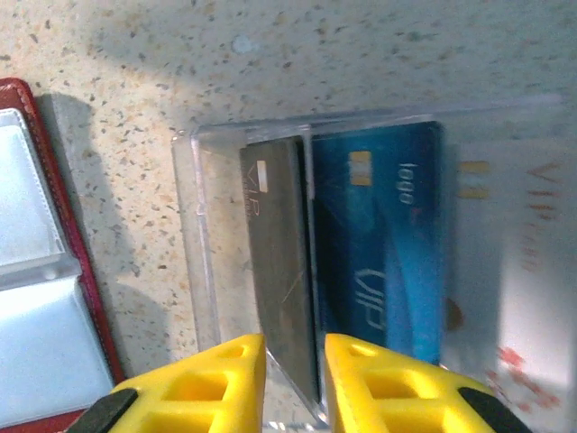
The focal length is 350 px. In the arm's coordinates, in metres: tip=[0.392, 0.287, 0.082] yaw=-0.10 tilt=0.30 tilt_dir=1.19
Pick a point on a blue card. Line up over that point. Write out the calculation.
Blue card: at (380, 244)
Where the gripper would land: (290, 320)
Gap right in the image ≈ 0.028 m
Gap up in the image ≈ 0.024 m
Image right, in the arm's axes = (cos(yaw), sin(yaw)) = (cos(-0.10), sin(-0.10)) = (0.995, -0.100)
Image up, in the arm's axes = (-sin(yaw), cos(yaw)) = (0.100, 0.995)
Move = gap right × image right + gap up × image up = 0.028 × (0.995, -0.100) + 0.024 × (0.100, 0.995) = (0.030, 0.021) m
New position = tip + move = (0.392, 0.287) + (0.030, 0.021) = (0.422, 0.308) m
Length of the move = √(0.030² + 0.021²) = 0.037 m
Lined up to begin with (within 0.02 m)? 0.037 ≥ 0.02, so no
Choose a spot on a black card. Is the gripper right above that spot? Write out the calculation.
Black card: at (279, 271)
Where the gripper would land: (290, 320)
Gap right in the image ≈ -0.002 m
Gap up in the image ≈ 0.013 m
Image right, in the arm's axes = (cos(yaw), sin(yaw)) = (cos(-0.10), sin(-0.10)) = (0.995, -0.100)
Image up, in the arm's axes = (-sin(yaw), cos(yaw)) = (0.100, 0.995)
Move = gap right × image right + gap up × image up = -0.002 × (0.995, -0.100) + 0.013 × (0.100, 0.995) = (-0.001, 0.013) m
New position = tip + move = (0.392, 0.287) + (-0.001, 0.013) = (0.391, 0.300) m
Length of the move = √((-0.001)² + 0.013²) = 0.013 m
Lined up (within 0.02 m)? 0.013 < 0.02, so yes
